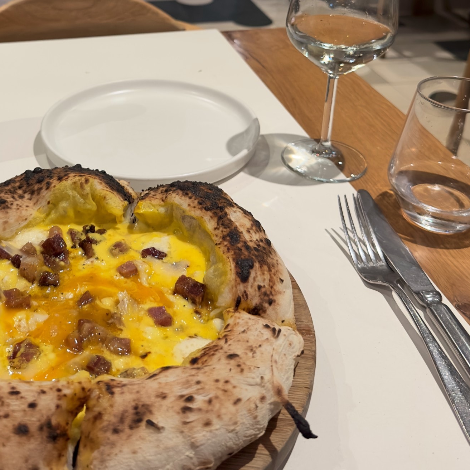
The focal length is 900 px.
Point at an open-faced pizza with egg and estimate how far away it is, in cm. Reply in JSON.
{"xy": [66, 348], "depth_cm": 51.1}
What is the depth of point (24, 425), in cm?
45.7
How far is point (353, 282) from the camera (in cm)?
61.6
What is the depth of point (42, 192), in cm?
59.4
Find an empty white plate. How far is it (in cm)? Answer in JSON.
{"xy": [152, 131], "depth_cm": 76.2}
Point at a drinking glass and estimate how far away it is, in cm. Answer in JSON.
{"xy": [450, 155], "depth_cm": 67.7}
